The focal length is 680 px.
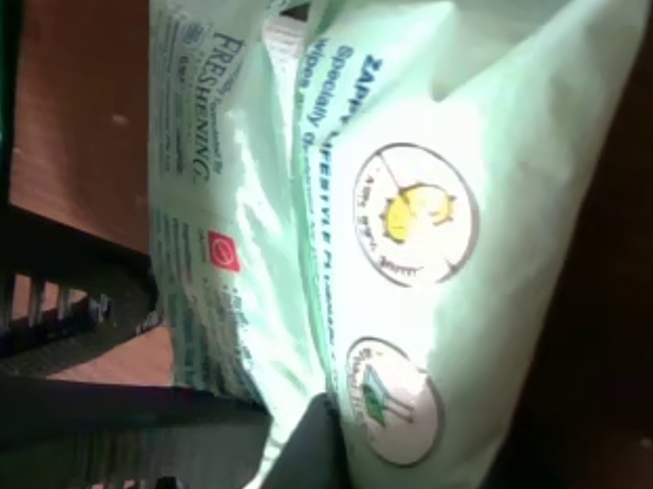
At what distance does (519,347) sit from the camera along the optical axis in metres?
0.070

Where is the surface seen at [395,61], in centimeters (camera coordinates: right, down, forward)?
(0.8, -2.0, 7.3)

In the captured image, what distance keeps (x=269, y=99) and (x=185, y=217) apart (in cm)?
2.8

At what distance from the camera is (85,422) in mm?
87

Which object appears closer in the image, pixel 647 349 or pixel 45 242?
pixel 647 349

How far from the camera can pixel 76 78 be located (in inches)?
6.16

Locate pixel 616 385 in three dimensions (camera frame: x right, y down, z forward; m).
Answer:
(0.038, 0.019, 0.088)

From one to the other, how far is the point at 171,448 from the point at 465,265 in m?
0.052

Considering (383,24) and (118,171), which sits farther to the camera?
(118,171)

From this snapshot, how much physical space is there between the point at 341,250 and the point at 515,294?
0.065 feet

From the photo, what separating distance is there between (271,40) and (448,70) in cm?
3.8

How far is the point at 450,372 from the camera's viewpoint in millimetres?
70

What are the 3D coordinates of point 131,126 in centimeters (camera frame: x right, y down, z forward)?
(-4.0, -2.5, 14.6)

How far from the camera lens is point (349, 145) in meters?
0.073

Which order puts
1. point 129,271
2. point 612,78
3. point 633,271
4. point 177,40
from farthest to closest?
point 129,271
point 177,40
point 633,271
point 612,78

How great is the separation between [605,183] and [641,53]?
0.017 m

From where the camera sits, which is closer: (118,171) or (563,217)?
(563,217)

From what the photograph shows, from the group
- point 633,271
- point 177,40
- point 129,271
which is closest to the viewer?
point 633,271

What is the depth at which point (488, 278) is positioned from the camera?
6.7 centimetres

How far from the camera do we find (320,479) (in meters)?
0.072

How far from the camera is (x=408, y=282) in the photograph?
7.1cm

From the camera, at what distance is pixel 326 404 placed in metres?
0.089

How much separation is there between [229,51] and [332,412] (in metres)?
0.055
